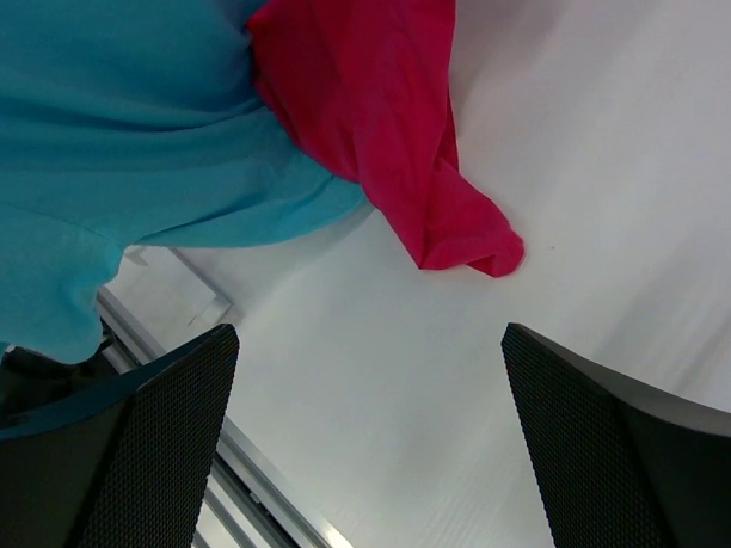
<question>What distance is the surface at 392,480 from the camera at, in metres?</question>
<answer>It's 0.351 metres away.</answer>
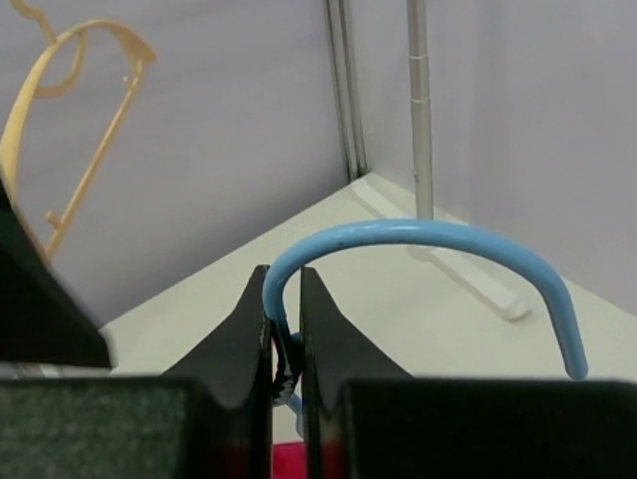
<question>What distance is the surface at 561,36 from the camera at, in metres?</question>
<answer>It's 0.582 metres away.</answer>
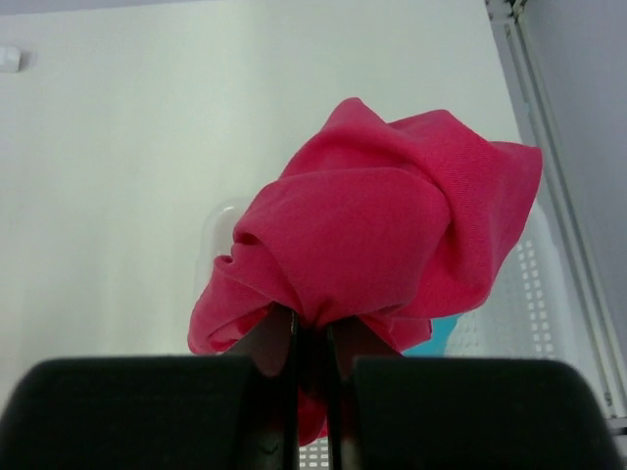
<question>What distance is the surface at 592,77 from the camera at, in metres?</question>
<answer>It's 0.500 metres away.</answer>
